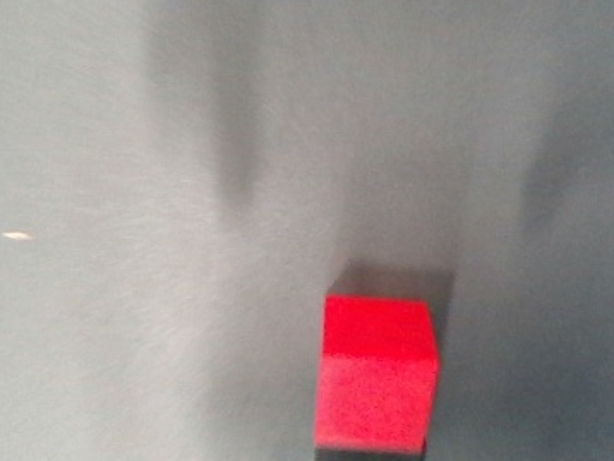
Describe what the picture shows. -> A red block sits near the bottom of the view against a plain grey surface with soft shadows and a small pale speck at the left.
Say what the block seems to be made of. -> Possibly foam or painted wood
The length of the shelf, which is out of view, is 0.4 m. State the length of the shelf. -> 0.4 m
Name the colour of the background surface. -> Grey
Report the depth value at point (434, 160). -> Somewhere near 201 millimetres.
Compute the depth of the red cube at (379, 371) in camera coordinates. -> Depth: 193 millimetres.
